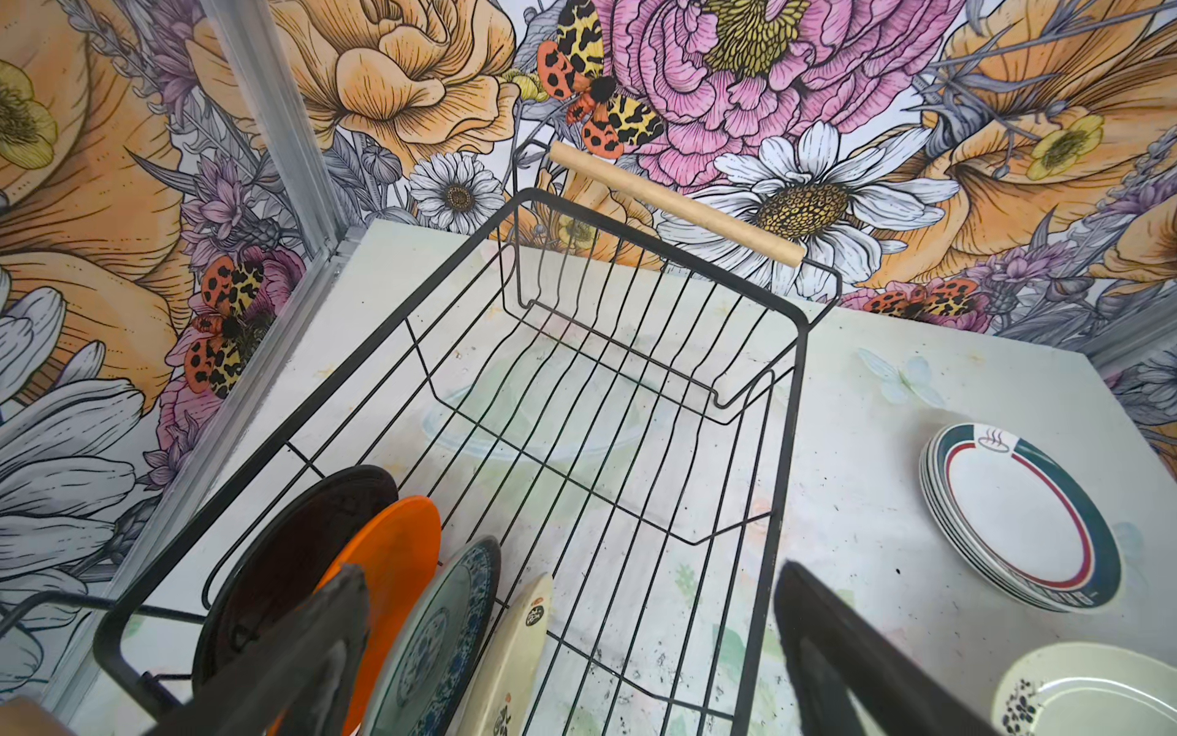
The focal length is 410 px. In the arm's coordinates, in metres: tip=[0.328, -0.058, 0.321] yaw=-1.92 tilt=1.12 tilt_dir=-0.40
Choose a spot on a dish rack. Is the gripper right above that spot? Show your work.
Dish rack: pixel (570, 392)
Spot straight below the gripper: (528, 657)
Offset right in the picture ~ 0.038 m
Offset up in the picture ~ 0.245 m
Picture right, in the arm's axes = (cos(yaw), sin(yaw)) = (cos(-1.92), sin(-1.92)) = (-0.342, -0.940)
Picture up, in the arm's axes = (-sin(yaw), cos(yaw)) = (0.940, -0.342)
Move = offset right * picture right + offset up * picture up = 0.038 * (-0.342, -0.940) + 0.245 * (0.940, -0.342) = (0.217, -0.120) m
New position = tip + move = (0.328, -0.058) + (0.217, -0.120) = (0.545, -0.178) m
Distance to move = sqrt(0.217**2 + (-0.120)**2) = 0.248 m
Lined up (within 0.02 m)? 0.248 >= 0.02, so no
